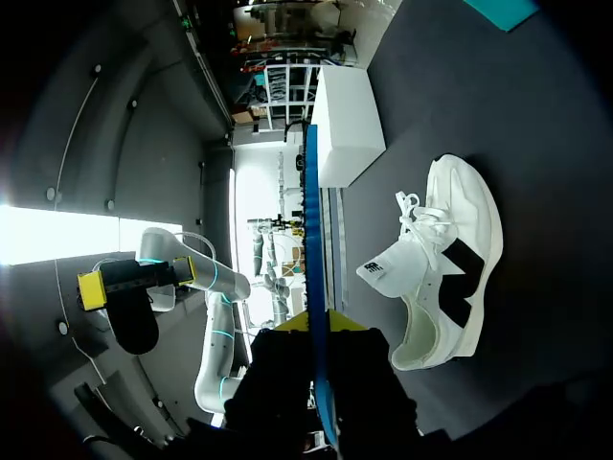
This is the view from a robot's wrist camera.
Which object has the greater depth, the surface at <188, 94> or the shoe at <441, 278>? The surface at <188, 94>.
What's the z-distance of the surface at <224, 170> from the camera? About 4.46 metres.
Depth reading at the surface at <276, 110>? About 3.97 metres.
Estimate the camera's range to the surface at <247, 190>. About 4.54 metres.
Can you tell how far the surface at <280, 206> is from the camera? About 4.08 metres.
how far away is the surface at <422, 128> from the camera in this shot About 0.30 metres.
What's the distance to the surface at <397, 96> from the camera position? About 0.35 metres.
